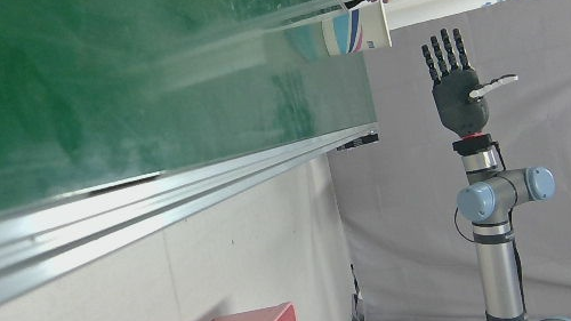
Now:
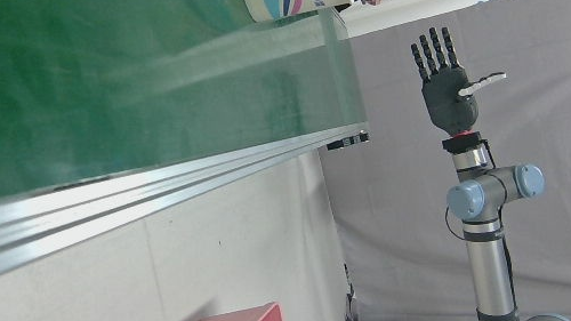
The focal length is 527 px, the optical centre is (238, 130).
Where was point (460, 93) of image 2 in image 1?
[471, 94]
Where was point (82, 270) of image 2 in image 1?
[102, 268]
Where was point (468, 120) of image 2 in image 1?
[479, 122]
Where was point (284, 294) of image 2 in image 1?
[294, 293]
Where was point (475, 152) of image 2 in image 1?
[485, 154]
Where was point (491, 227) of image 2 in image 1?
[501, 230]
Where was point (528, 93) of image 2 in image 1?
[538, 95]
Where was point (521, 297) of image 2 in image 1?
[530, 300]
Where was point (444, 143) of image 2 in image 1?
[455, 145]
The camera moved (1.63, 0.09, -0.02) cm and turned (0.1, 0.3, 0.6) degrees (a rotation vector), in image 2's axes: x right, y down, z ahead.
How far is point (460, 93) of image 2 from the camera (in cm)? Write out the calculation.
In image 1: (471, 94)
Lens distortion: small
Corrected for the turn = (471, 94) rotated by (-0.1, -0.3, -0.6) degrees = (467, 93)
Shift in x = 467 - 460 = 7 px, too small to triangulate
Depth by eye: about 123.9 cm
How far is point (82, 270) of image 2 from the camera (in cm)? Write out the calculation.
In image 1: (102, 268)
Lens distortion: small
Corrected for the turn = (102, 268) rotated by (-0.1, -0.3, -0.6) degrees = (100, 271)
Shift in x = 100 - 82 = 18 px
Pixels from centre = 100 - 238 = -138 px
Depth = (focal length * move right - pixels from centre * move ahead) / shift = (527 * 1.63 - (-138) * (-0.02)) / 18 = (859.01 - 2.76) / 18 = 856.25 / 18 = 47.6 cm
